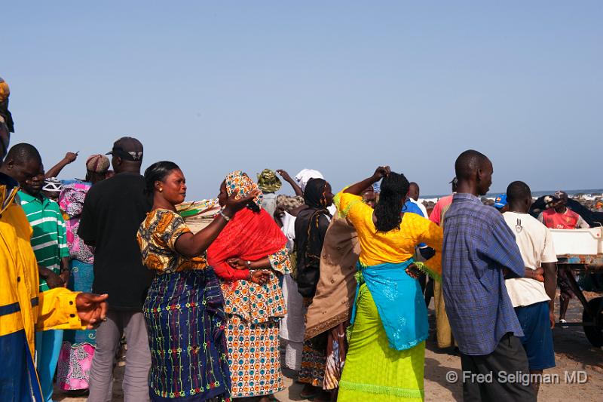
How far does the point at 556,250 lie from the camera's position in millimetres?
6570

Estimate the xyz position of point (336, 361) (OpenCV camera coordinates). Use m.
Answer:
(0.33, 1.52, 5.49)

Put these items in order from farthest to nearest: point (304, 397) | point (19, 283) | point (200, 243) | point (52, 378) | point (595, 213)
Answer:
point (595, 213)
point (304, 397)
point (52, 378)
point (200, 243)
point (19, 283)

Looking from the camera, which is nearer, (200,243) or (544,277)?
(200,243)

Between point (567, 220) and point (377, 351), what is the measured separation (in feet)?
18.3

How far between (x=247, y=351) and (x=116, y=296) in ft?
4.12

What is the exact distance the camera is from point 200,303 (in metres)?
4.05

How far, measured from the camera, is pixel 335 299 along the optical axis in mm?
5523

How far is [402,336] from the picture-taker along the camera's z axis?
183 inches

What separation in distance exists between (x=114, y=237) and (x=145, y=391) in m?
1.18

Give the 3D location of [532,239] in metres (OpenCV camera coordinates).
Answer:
(1.98, 0.33, 4.95)

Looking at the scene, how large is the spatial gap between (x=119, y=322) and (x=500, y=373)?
2.81 metres

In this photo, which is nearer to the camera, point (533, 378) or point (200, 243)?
point (200, 243)

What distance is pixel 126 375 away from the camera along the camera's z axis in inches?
169

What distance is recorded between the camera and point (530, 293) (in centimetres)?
486

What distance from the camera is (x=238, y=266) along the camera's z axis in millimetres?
5070

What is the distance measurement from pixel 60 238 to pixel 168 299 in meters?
1.83

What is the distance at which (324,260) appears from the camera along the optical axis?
5668mm

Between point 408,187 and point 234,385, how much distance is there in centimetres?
223

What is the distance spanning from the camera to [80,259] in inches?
239

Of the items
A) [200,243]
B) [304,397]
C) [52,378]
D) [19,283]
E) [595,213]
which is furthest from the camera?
[595,213]

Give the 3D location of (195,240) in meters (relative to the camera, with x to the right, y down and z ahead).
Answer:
(-0.66, 0.25, 3.60)
